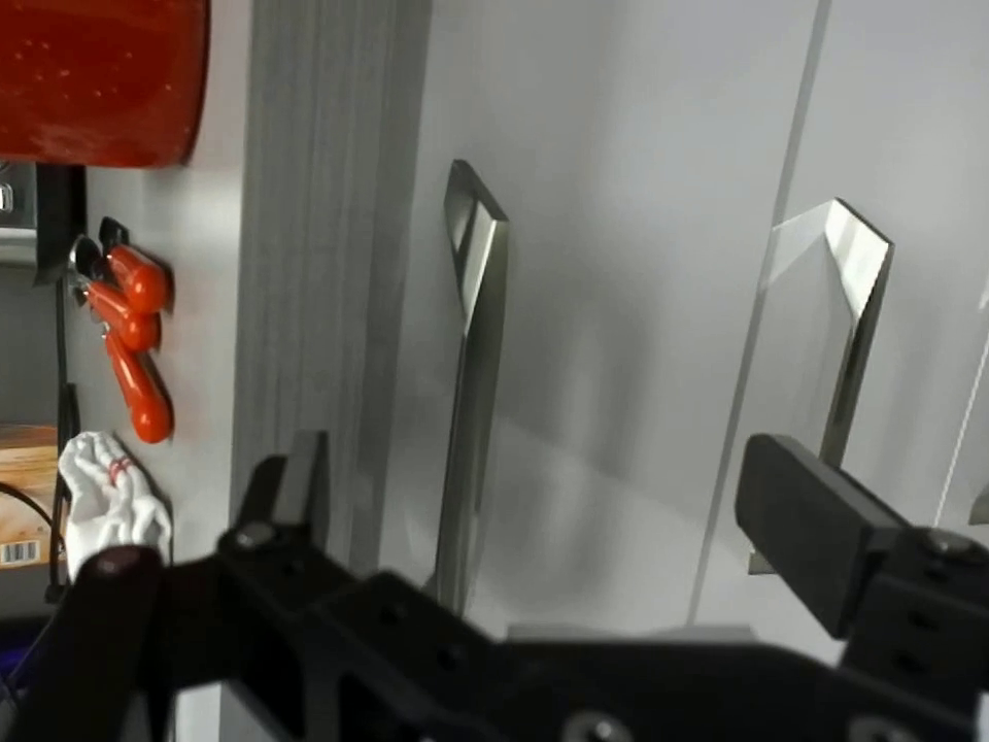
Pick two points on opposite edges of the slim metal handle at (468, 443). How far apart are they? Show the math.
Real span ≈ 14.4 cm
Opposite edges: (464, 605), (477, 176)
Apparent span = √((477 - 464)² + (605 - 176)²) = 429 px
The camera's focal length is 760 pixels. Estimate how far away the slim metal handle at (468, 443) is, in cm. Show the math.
Distance = focal length × real span / apparent span = 760 × 14.4 / 429 = 25.5 cm
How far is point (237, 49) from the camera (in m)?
0.187
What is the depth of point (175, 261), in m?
0.262
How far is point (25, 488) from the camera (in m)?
0.785
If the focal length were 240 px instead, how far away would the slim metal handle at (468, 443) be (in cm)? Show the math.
Distance = focal length × real span / apparent span = 240 × 14.4 / 429 = 8.1 cm
